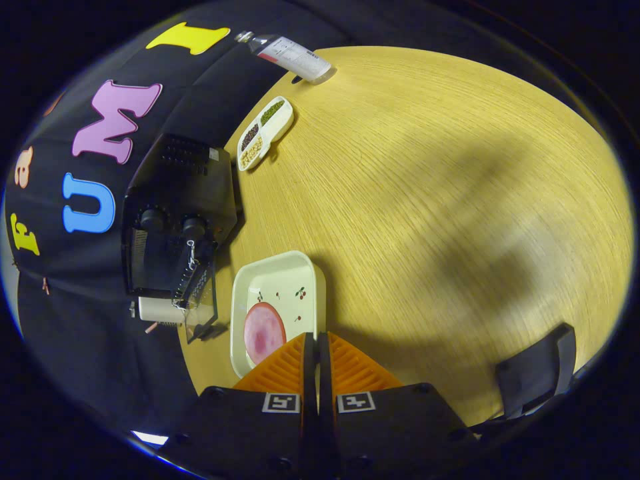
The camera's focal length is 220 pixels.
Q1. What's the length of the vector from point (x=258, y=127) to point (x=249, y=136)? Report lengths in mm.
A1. roughly 33mm

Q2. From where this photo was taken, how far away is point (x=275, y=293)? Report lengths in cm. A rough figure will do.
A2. Roughly 21cm.

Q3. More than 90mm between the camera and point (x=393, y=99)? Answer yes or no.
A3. Yes.

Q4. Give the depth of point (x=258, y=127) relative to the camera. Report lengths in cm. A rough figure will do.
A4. Close to 35cm.

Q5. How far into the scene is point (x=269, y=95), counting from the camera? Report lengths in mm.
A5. Roughly 424mm.

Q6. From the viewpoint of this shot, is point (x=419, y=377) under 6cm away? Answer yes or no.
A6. No.

